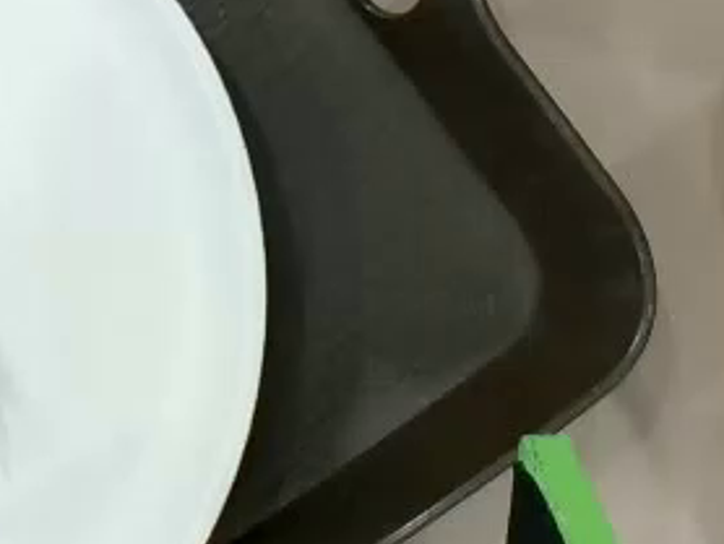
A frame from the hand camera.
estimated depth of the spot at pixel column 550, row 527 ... 121 mm
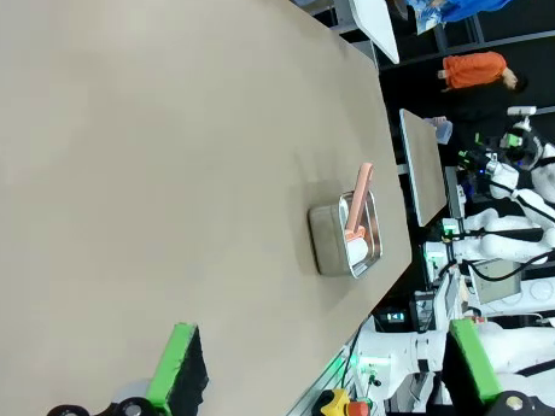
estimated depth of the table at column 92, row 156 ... 318 mm
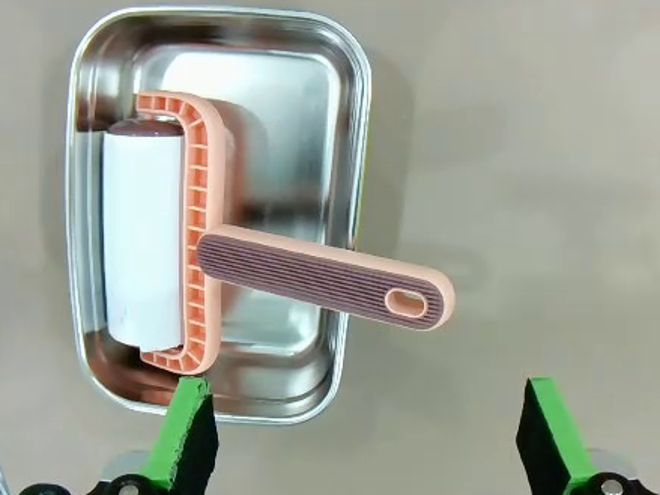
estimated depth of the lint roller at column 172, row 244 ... 239 mm
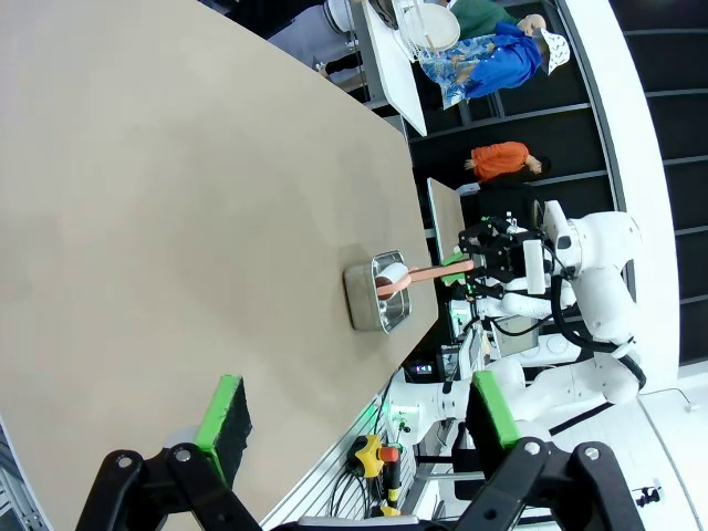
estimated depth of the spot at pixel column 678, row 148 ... 2648 mm
